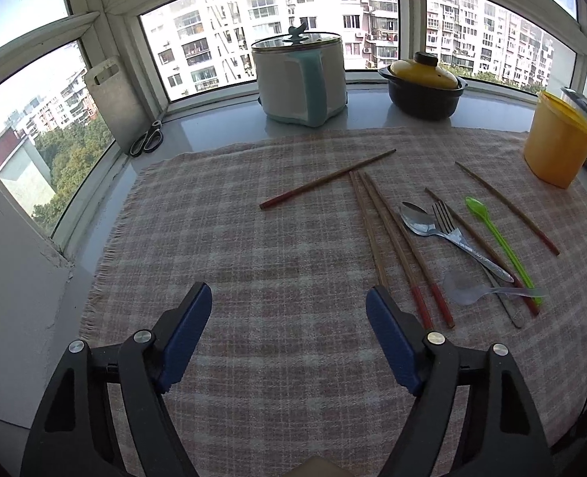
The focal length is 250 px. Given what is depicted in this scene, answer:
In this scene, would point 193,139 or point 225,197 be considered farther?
point 193,139

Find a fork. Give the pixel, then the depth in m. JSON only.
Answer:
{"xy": [455, 232], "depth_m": 0.258}

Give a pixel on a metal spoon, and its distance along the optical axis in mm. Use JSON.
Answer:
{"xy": [419, 218], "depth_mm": 280}

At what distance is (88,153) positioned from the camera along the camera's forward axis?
379 millimetres

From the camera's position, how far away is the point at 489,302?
0.202 meters

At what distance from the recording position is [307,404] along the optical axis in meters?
0.180

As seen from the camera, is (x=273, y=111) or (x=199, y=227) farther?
(x=273, y=111)

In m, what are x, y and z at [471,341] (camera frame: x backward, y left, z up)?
(-0.185, -0.178, -0.105)

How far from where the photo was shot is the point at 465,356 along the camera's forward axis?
0.217 ft

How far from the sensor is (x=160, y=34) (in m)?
0.429

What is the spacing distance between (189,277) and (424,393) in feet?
0.876

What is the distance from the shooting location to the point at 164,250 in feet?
0.971

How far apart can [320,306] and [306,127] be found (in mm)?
336

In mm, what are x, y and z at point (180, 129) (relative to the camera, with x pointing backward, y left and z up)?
(-511, 269, 259)

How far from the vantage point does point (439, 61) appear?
1.600ft

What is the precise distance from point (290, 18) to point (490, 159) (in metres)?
0.557

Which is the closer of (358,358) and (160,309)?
(358,358)

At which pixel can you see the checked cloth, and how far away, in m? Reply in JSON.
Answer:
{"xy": [245, 250], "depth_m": 0.284}

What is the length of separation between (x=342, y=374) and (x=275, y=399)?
0.205 ft

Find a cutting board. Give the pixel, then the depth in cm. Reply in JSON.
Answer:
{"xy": [113, 100], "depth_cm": 38.9}

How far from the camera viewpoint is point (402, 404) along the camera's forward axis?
0.167 meters

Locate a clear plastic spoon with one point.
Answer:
(466, 287)

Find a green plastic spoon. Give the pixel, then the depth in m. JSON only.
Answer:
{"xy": [498, 242], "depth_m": 0.241}
